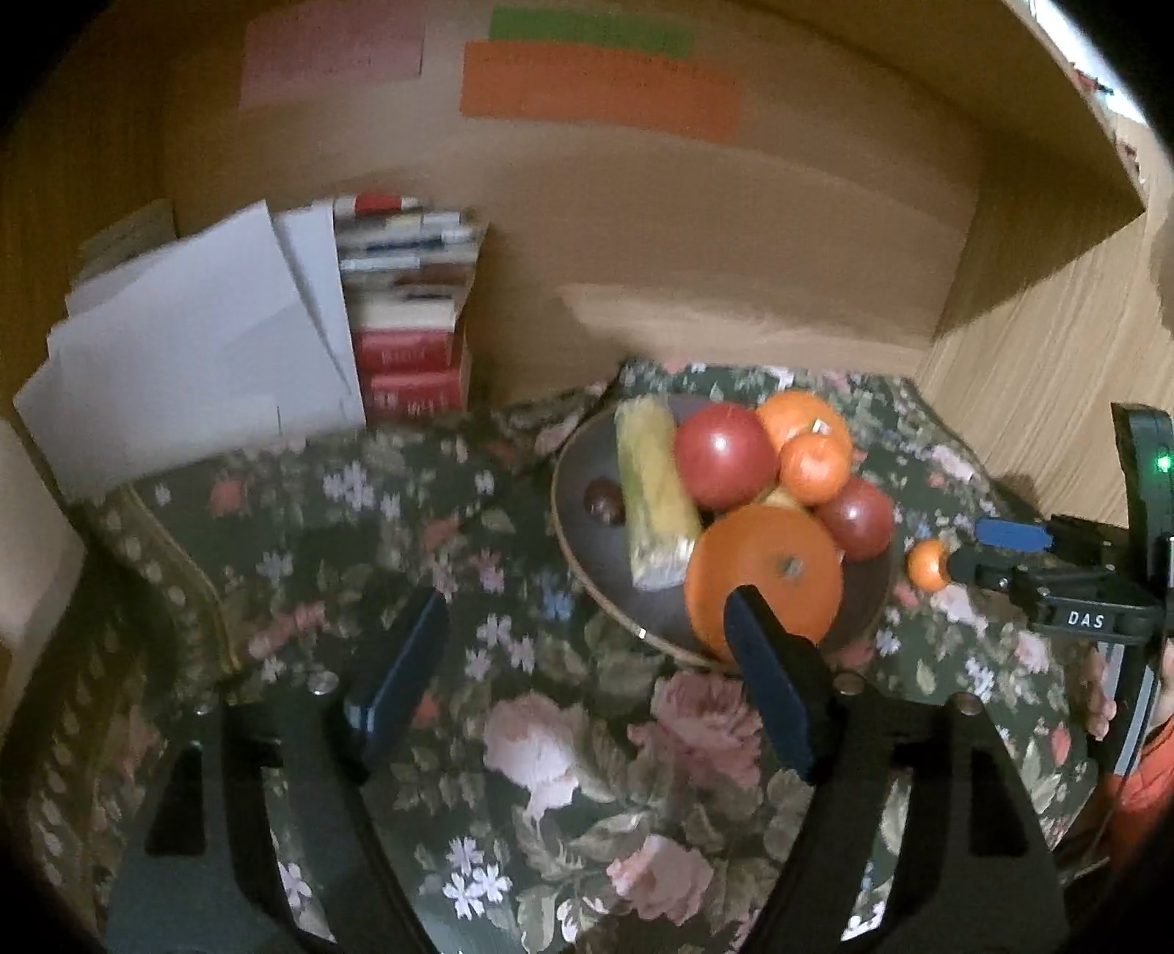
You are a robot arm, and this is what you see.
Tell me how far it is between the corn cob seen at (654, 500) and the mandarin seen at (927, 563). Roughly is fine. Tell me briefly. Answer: Looks like 175 mm.
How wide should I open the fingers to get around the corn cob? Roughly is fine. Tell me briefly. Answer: Approximately 29 mm.
